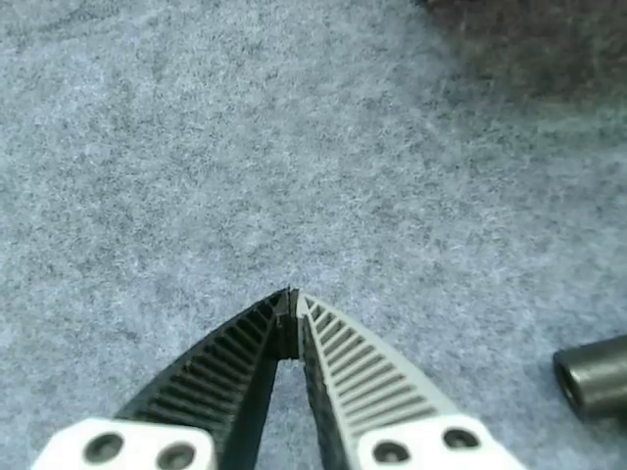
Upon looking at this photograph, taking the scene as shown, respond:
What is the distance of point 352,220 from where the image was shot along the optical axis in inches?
5.07

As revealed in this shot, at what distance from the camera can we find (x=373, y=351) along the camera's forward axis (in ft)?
0.317

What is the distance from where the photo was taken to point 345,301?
0.128m

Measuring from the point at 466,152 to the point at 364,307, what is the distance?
5.2cm

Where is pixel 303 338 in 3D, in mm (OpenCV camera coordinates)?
(-1, 27, 111)

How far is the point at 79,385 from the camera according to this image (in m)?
0.142

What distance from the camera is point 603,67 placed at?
11.9cm

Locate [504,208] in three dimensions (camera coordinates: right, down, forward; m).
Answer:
(0.054, -0.006, 0.122)

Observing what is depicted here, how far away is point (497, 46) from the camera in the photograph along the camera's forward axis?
124mm

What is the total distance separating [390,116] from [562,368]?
0.262 ft

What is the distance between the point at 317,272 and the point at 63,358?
8.8 centimetres

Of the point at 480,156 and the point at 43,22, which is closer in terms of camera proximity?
the point at 480,156

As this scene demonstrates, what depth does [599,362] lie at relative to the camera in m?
0.107

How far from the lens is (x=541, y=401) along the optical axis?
0.119 metres

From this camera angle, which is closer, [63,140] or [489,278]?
[489,278]

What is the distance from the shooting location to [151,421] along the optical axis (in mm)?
78

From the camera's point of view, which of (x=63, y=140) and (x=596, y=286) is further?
(x=63, y=140)

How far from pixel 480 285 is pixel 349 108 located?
0.205ft

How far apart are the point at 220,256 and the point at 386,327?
0.175ft

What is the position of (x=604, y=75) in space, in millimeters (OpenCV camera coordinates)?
(80, -41, 119)

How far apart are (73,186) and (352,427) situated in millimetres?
119
